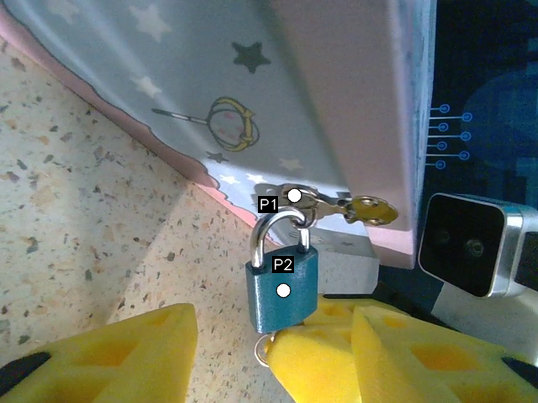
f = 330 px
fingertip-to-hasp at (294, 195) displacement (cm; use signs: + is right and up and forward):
(+1, +3, +3)
